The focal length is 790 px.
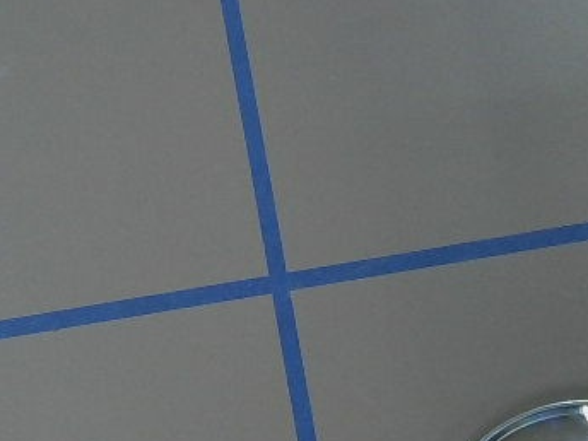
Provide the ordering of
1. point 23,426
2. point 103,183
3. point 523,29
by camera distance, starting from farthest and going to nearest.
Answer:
1. point 523,29
2. point 103,183
3. point 23,426

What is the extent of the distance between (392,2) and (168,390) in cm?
25.5

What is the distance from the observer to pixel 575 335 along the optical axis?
436mm

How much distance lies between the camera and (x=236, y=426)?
1.367 ft

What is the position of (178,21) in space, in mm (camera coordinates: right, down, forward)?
(-66, -113, 463)

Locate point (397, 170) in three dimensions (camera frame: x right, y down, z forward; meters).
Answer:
(0.058, -0.028, 0.451)

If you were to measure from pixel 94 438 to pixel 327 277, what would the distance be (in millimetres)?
152

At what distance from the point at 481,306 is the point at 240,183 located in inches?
5.88

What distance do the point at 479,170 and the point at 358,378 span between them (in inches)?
5.35

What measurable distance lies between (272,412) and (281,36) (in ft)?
0.697

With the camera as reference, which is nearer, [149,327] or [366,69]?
[149,327]

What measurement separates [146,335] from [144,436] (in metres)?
0.054

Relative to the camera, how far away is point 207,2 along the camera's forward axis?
0.466 m

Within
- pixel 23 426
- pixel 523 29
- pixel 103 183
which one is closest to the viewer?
pixel 23 426

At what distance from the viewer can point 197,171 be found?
1.460 ft

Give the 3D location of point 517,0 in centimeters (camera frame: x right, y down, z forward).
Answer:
(12.9, -12.6, 47.5)

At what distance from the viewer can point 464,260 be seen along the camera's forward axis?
44.2 centimetres

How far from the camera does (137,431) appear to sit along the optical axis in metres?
0.414

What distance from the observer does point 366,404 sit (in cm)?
42.2

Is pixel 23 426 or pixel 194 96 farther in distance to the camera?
pixel 194 96

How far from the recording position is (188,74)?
1.499 ft

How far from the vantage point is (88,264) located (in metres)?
0.431

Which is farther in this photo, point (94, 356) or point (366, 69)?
point (366, 69)
